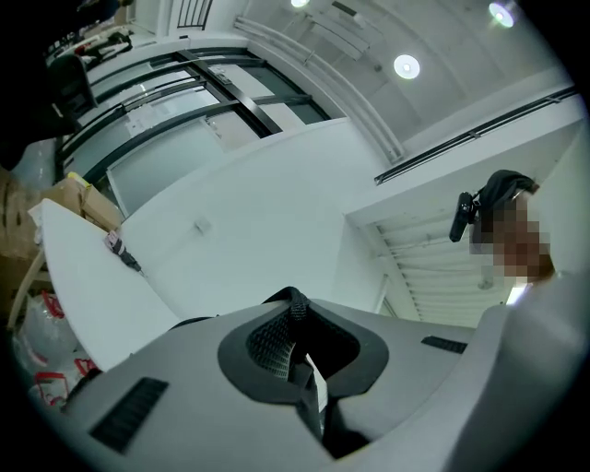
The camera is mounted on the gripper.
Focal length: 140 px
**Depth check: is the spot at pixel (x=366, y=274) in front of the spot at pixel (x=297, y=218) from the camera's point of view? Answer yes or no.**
No

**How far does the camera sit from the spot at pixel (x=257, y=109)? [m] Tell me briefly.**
The camera is 1.63 metres from the spot at pixel (x=257, y=109).

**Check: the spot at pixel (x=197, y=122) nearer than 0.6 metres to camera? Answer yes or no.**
No

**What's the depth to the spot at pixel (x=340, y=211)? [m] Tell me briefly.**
Roughly 1.59 metres from the viewpoint.

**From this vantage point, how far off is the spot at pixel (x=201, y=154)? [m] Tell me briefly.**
Maybe 1.29 metres.

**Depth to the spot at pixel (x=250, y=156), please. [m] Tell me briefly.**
Around 1.15 metres.

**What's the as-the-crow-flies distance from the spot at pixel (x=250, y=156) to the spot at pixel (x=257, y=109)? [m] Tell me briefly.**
Just about 1.27 metres.

